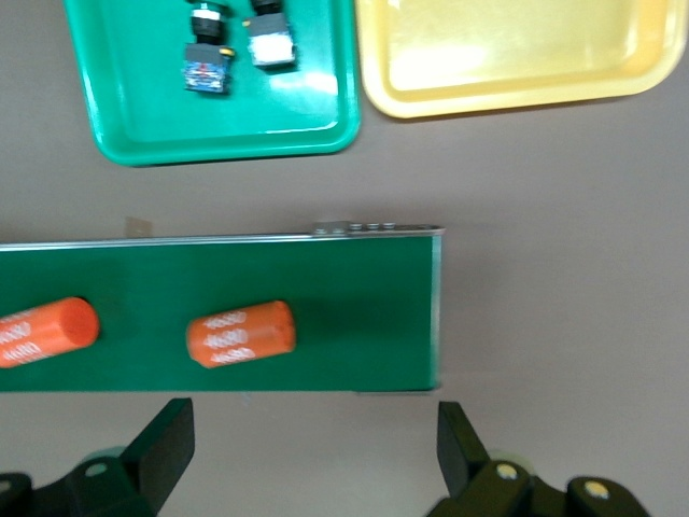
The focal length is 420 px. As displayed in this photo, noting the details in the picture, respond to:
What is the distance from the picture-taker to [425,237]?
35.6cm

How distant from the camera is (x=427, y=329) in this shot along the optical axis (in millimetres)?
380

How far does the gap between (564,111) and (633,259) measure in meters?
0.17

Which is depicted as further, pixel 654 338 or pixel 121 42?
pixel 654 338

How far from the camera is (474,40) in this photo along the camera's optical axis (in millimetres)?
372

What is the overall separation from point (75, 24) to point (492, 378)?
1.763 feet

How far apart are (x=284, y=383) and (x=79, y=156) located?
0.31m

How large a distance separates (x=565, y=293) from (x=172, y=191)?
42.1cm

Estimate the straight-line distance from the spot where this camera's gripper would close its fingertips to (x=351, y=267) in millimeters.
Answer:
209

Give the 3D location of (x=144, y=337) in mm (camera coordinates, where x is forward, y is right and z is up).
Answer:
(396, -193, -74)

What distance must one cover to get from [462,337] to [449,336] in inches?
0.55

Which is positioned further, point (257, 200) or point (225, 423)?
point (225, 423)

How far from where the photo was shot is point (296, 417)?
0.49 m

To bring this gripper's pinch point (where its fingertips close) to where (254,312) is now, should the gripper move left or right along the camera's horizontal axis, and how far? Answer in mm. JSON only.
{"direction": "left", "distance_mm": 69}

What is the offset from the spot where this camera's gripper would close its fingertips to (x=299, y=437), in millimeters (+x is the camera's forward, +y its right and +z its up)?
(338, -47, -155)

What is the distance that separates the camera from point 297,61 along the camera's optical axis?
1.267ft

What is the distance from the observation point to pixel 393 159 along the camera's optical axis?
15.97 inches

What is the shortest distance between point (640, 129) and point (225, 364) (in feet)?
1.47

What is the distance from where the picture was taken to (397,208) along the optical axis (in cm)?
41.9

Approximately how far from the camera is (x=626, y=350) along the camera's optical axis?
0.45 m

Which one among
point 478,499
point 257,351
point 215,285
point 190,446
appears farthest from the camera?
point 215,285

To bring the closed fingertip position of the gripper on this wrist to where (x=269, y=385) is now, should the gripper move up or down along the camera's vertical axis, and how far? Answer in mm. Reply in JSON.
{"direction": "down", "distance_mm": 61}

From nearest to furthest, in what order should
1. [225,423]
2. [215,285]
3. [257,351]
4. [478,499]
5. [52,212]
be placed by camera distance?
1. [478,499]
2. [257,351]
3. [215,285]
4. [52,212]
5. [225,423]

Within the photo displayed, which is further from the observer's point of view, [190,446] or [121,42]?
[121,42]

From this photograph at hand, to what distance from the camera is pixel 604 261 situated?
1.382ft

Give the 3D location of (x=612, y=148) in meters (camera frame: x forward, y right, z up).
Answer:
(0.391, 0.251, 0.106)

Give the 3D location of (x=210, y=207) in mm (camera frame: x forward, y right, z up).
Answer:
(429, -141, 55)
